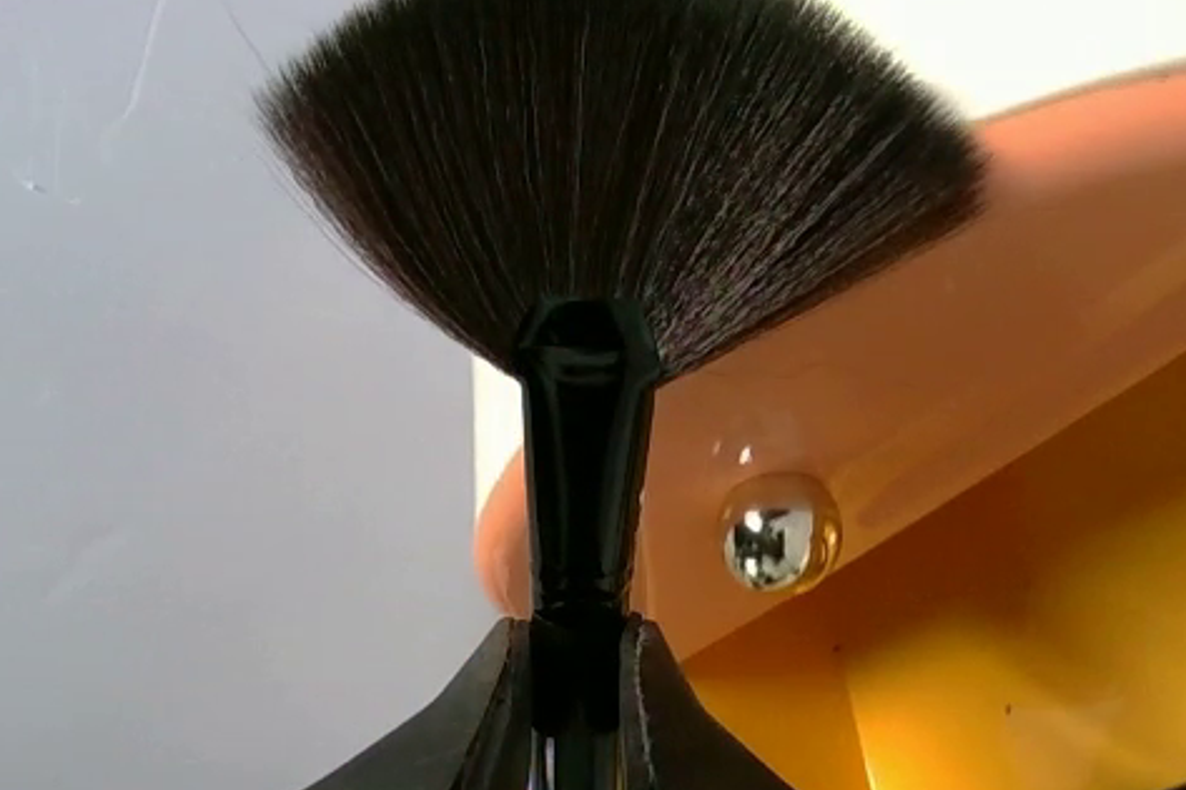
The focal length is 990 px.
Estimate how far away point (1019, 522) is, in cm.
26.2
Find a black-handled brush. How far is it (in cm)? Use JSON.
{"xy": [615, 156], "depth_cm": 10.9}
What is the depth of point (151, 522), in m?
0.586
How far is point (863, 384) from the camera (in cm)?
15.6
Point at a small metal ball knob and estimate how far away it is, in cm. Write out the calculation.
Position in the image: (778, 520)
Edge pixels: (723, 532), (838, 532)
Size in the image = 838 - 723 = 115 px
Actual size ≈ 2.1 cm
Depth = focal length × actual size / size in the image = 990 × 2.1 / 115 = 18.1 cm
